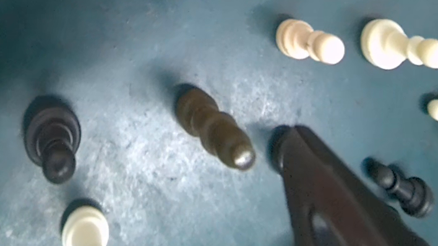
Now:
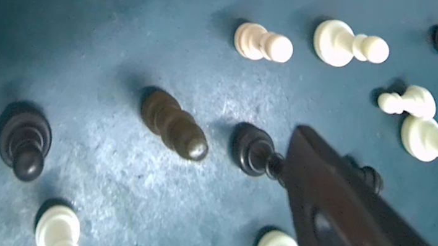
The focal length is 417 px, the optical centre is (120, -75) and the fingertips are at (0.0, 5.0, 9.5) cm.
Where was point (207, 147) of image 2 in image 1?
[253, 154]
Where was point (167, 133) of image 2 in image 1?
[207, 137]
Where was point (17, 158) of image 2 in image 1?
[46, 157]
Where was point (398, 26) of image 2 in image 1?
out of view
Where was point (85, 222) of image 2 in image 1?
[113, 225]
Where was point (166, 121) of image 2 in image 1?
[205, 123]
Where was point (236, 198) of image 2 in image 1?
[273, 205]
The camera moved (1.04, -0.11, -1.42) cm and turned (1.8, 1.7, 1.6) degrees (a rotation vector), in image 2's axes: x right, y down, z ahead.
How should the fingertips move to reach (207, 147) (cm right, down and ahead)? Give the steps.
Match in image 1: (253, 154)
Lens distortion: small
Corrected for the turn = (253, 154) rotated by (-1.8, -1.7, -1.6) degrees = (248, 165)
Shift in x = 248 - 207 = 41 px
Pixels from centre = 248 - 120 = 128 px
Depth = (focal length * move right - pixels from centre * move ahead) / shift = (417 * 1.04 - 128 * (-1.42)) / 41 = (433.68 - (-181.76)) / 41 = 615.44 / 41 = 15.0 cm
Right of the camera: about 3.1 cm
Down from the camera: about 7.5 cm
Offset = (right, down, depth) - fingertips = (3.1, 7.5, 15.0) - (0.0, 5.0, 9.5) = (3.1, 2.5, 5.5) cm
Between the fingers? no
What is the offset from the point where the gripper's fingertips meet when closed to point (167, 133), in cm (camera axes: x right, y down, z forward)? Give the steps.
Match in image 1: (207, 137)
Lens distortion: small
Corrected for the turn = (207, 137) rotated by (-1.8, -1.7, -1.6) degrees = (202, 150)
Shift in x = 202 - 167 = 35 px
Pixels from centre = 202 - 120 = 82 px
Depth = (focal length * move right - pixels from centre * move ahead) / shift = (417 * 1.04 - 82 * (-1.42)) / 35 = (433.68 - (-116.44)) / 35 = 550.12 / 35 = 15.7 cm
Right of the camera: about 1.8 cm
Down from the camera: about 7.4 cm
Offset = (right, down, depth) - fingertips = (1.8, 7.4, 15.7) - (0.0, 5.0, 9.5) = (1.8, 2.4, 6.2) cm
Between the fingers? no
